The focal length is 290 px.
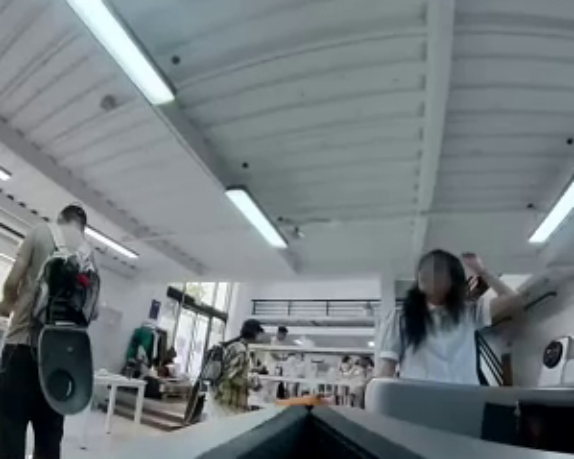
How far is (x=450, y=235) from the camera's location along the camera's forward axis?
11.761ft

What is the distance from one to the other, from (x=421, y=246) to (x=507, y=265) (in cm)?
170.6

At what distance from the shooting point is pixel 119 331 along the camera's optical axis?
5112mm

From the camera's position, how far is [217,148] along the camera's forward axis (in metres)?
2.71

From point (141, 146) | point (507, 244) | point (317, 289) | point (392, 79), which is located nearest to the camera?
point (392, 79)

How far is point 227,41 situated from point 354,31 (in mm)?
817

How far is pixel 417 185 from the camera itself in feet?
9.33

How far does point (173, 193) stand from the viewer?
3418 millimetres

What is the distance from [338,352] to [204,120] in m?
3.28

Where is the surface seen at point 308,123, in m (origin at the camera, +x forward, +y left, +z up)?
(2.362, -0.168, 0.880)

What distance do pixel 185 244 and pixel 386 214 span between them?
3.24 metres

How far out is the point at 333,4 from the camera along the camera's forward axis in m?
1.52

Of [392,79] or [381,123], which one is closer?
[392,79]

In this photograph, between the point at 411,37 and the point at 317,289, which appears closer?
the point at 411,37

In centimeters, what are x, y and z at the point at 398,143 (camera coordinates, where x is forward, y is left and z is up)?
(240.0, -95.6, 77.0)

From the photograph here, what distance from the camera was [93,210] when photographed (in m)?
3.49

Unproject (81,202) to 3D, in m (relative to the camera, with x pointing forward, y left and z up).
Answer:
(3.389, 2.661, 0.403)

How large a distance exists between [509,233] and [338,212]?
239.4 cm

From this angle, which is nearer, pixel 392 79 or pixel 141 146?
pixel 392 79

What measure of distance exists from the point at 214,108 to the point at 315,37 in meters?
0.99

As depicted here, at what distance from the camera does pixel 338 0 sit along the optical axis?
1.49 m

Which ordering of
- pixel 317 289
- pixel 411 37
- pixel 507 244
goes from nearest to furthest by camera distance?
pixel 411 37
pixel 507 244
pixel 317 289

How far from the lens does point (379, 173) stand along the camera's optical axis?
277.7cm
